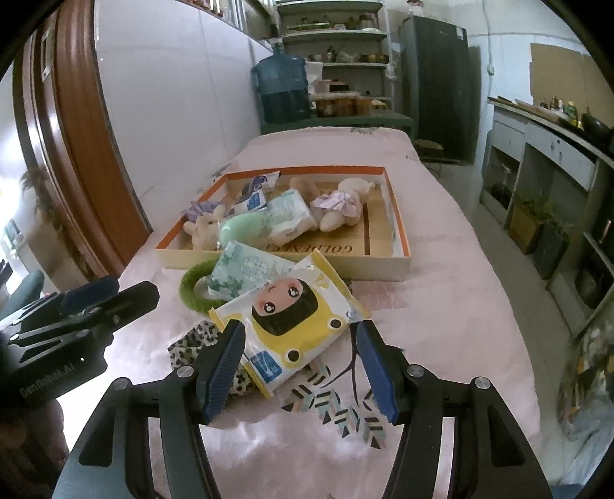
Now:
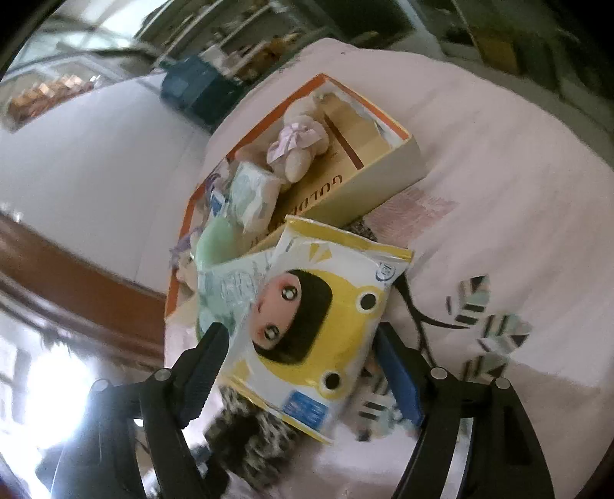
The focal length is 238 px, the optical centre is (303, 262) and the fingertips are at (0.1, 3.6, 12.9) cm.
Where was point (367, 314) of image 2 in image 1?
[332, 329]
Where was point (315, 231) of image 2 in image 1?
[325, 269]
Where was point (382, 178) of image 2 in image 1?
[376, 268]
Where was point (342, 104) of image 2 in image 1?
[381, 200]
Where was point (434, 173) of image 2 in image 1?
[408, 283]
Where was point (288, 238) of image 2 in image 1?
[308, 263]
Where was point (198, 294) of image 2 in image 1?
[224, 255]
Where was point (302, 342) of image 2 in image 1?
[285, 324]
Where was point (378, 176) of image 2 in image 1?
[375, 265]
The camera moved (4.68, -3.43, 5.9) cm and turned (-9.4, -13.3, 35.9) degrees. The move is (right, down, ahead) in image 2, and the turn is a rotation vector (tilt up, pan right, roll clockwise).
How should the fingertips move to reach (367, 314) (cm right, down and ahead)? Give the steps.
Same point in image 1: (332, 329)
Lens distortion: small
Corrected for the turn = (332, 329) rotated by (9.4, 13.3, -35.9) degrees = (410, 246)
Parallax in y = 246 - 314 = -68 px
Pixels from centre = 246 - 262 = -16 px
Depth = (focal length * move down - pixels from centre * move ahead) / parallax = (238 * (-3.43) - (-16) * 5.9) / (-68) = (-816.34 - (-94.4)) / (-68) = -721.94 / (-68) = 10.6 cm
Right of the camera ≈ 3.0 cm
Down from the camera ≈ 2.4 cm
Offset = (right, down, depth) - fingertips = (3.0, 2.4, 10.6) - (0.1, 3.6, 12.9) = (2.9, -1.2, -2.3) cm
Would closing now pinch that exact spot? maybe
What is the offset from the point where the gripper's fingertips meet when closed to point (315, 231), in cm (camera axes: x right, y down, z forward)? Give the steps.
Same point in image 1: (325, 269)
Lens distortion: small
Corrected for the turn = (325, 269) rotated by (9.4, 13.3, -35.9) degrees = (368, 199)
Parallax in x = 368 - 315 = 53 px
Pixels from centre = 368 - 303 = 65 px
Depth = (focal length * move right - pixels from centre * move ahead) / parallax = (238 * 4.68 - 65 * 5.9) / 53 = (1113.84 - 383.5) / 53 = 730.34 / 53 = 13.8 cm
Right of the camera = (x - centre x) * depth / focal length = (315 - 303) * 13.8 / 238 = 0.7 cm
Down from the camera = (y - centre y) * depth / focal length = (231 - 262) * 13.8 / 238 = -1.8 cm
Offset = (right, down, depth) - fingertips = (0.7, -1.8, 13.8) - (0.1, 3.6, 12.9) = (0.6, -5.4, 0.9) cm
Would closing now pinch that exact spot? no
